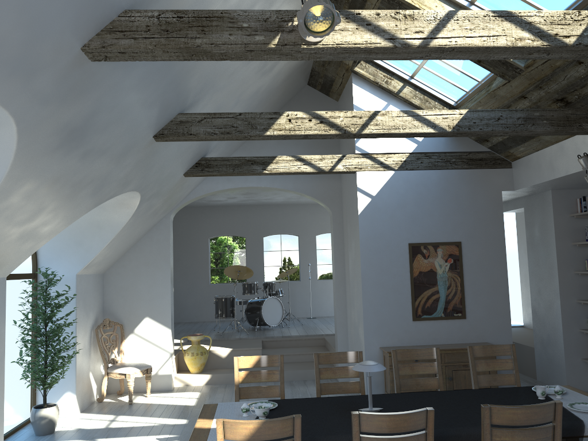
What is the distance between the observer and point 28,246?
4649 millimetres

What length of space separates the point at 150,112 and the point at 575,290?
6.08m

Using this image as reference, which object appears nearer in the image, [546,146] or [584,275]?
[546,146]

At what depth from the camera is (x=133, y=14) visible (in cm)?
293

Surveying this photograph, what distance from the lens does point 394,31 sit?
3033mm

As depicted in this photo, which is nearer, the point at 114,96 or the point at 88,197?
the point at 114,96

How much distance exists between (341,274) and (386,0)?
168 inches

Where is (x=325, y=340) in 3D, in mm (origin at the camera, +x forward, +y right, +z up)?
(9540, 586, -2254)

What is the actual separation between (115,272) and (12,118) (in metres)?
5.26

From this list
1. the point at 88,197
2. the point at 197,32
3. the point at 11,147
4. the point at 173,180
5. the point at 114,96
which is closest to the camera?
the point at 197,32

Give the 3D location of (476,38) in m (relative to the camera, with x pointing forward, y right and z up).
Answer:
(3.07, 1.10, 1.09)

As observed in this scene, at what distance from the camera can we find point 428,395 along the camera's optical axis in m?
4.11

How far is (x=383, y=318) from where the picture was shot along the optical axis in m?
6.82

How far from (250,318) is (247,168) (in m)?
4.90

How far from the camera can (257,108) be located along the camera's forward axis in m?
7.08

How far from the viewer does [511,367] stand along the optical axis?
4.86 m

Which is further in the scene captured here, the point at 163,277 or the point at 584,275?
the point at 163,277

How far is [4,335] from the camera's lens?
15.6ft

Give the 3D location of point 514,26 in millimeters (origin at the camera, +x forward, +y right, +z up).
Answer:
(3089, 1339, 1176)

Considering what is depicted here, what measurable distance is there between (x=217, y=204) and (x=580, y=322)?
8517 mm

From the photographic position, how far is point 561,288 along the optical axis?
7.02 meters

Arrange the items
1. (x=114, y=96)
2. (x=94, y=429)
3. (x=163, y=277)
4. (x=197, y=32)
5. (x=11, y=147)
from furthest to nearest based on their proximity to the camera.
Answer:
(x=163, y=277)
(x=94, y=429)
(x=114, y=96)
(x=11, y=147)
(x=197, y=32)

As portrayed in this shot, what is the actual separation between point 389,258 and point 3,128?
5.02m
